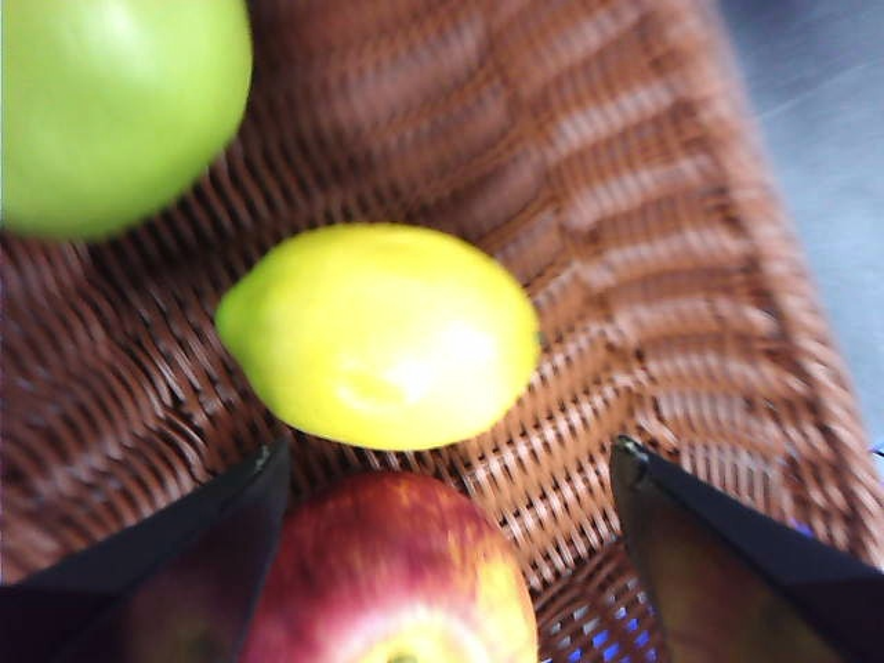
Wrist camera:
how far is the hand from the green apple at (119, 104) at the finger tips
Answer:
3.7 inches.
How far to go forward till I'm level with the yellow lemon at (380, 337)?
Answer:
0.7 inches.
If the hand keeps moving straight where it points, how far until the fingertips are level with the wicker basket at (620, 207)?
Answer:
3.0 inches.
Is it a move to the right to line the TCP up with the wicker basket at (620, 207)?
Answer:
Yep.
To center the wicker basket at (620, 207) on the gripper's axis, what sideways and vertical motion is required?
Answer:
Right: 2.0 inches / up: 1.6 inches.
